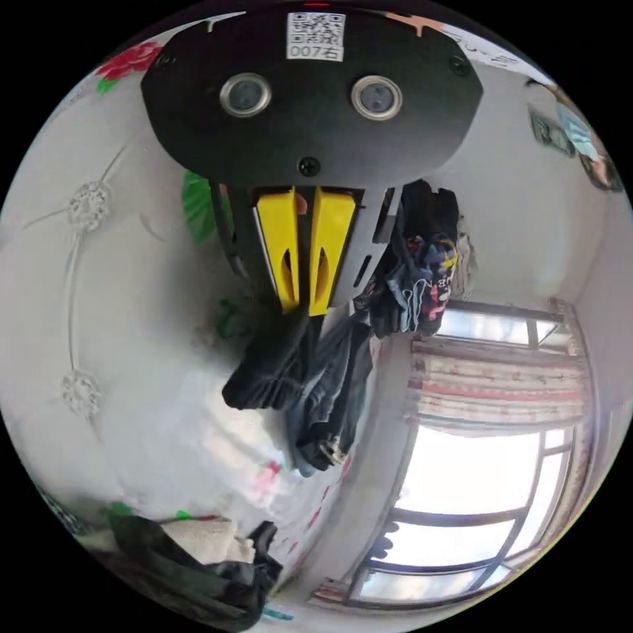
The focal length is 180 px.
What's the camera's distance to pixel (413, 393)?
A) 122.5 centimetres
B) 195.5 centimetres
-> A
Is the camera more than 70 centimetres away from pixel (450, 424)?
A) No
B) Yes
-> B
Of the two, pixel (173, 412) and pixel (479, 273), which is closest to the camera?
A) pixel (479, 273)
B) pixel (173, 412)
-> B
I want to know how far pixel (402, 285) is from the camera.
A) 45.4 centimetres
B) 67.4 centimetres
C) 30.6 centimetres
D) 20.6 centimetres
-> A
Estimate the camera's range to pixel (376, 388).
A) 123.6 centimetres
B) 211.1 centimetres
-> A
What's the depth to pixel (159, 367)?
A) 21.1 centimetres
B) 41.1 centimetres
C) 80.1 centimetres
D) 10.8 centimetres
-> D
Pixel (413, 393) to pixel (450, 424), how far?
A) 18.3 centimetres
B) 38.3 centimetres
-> B
